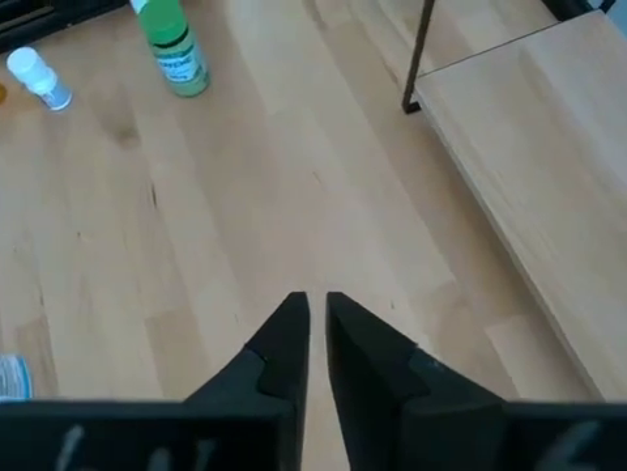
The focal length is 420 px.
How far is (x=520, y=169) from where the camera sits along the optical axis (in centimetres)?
36.2

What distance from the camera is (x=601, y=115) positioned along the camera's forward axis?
1.225ft

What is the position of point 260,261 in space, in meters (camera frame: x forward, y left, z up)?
(0.393, 0.051, -0.024)

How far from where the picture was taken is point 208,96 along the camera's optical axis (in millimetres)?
466

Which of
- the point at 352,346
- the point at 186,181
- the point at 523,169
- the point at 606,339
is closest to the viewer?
the point at 352,346

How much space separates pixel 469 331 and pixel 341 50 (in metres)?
0.329

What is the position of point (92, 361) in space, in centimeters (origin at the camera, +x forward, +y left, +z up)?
(35.9, 19.9, -11.3)

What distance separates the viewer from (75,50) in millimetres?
502

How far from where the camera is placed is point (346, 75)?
1.533 ft

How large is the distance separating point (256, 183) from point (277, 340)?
36.2 centimetres

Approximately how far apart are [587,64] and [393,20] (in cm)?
20.4

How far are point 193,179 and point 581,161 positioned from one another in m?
0.350

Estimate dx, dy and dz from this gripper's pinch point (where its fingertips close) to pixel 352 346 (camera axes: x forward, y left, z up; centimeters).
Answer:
(-3.4, -0.6, -0.1)

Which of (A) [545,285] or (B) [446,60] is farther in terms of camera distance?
(B) [446,60]

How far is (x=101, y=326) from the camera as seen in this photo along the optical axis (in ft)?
1.217

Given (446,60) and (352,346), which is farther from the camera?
(446,60)

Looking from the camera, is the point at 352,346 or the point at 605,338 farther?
the point at 605,338

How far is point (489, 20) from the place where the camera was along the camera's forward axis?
0.483 meters

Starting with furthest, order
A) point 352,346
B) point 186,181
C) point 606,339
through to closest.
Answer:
point 186,181 > point 606,339 > point 352,346

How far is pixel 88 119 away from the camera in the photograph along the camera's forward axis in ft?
1.518

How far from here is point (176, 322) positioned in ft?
1.223

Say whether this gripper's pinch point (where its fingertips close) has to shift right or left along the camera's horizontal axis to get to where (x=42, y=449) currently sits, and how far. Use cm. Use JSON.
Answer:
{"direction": "left", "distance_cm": 2.3}

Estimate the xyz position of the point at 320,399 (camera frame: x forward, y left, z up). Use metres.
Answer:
(0.346, -0.005, -0.135)

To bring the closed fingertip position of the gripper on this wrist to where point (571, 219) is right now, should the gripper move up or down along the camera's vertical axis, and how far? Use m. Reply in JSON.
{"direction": "up", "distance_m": 0.031}

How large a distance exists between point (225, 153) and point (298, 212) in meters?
0.105

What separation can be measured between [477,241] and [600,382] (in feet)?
0.454

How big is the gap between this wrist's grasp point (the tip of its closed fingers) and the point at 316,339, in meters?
0.036
